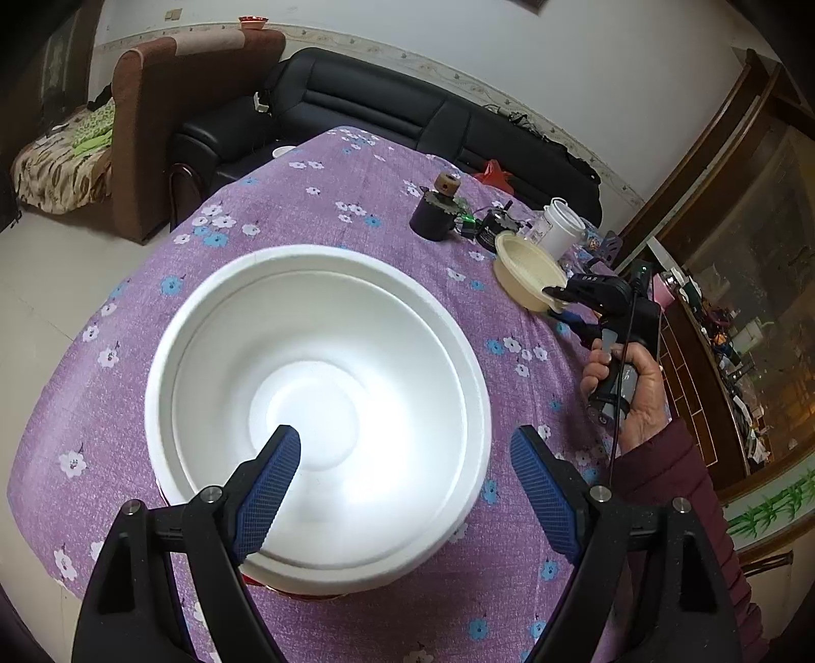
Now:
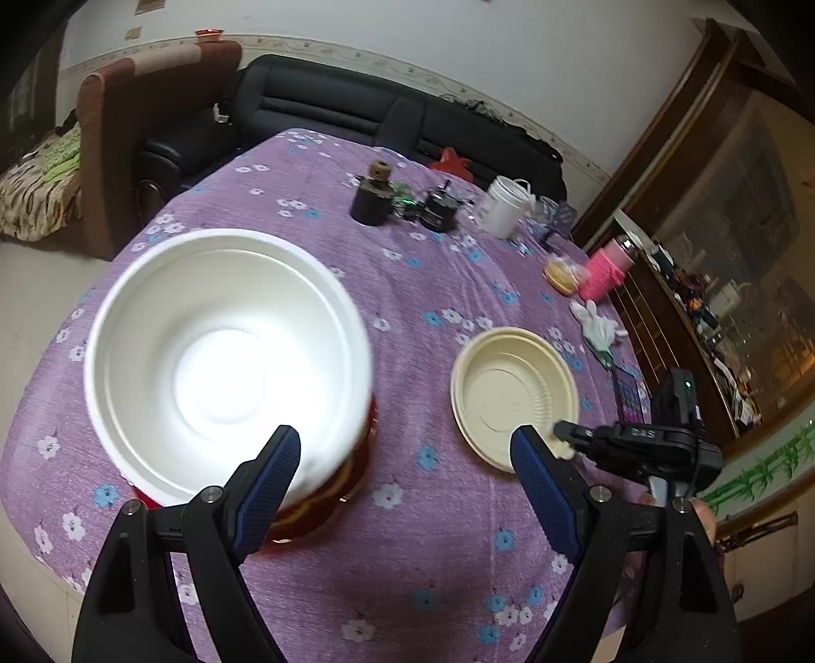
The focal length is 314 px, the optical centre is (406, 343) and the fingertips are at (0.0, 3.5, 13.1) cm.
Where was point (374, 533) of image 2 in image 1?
[439, 568]
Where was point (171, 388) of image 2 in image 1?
[245, 419]
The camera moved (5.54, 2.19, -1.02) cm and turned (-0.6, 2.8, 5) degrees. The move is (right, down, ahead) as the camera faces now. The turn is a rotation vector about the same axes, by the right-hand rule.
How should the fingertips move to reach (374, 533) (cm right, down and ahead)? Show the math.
In image 1: (439, 568)
Lens distortion: too large to triangulate
Depth ~ 20.8 cm
Right of the camera ~ -2.4 cm
Down from the camera ~ 14.6 cm
From the fingertips = (right, down, depth) - fingertips = (-2.4, 14.6, 20.8) - (0.0, 3.5, 13.1) = (-2.4, 11.1, 7.7) cm
Would closing now pinch that exact spot? no
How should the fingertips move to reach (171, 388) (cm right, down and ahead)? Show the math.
In image 1: (245, 419)
Lens distortion: too large to triangulate
Depth ~ 14.3 cm
Right of the camera ~ -13.6 cm
Down from the camera ~ 2.6 cm
From the fingertips = (right, down, depth) - fingertips = (-13.6, 2.6, 14.3) - (0.0, 3.5, 13.1) = (-13.6, -0.9, 1.2) cm
Would closing now pinch that exact spot? no
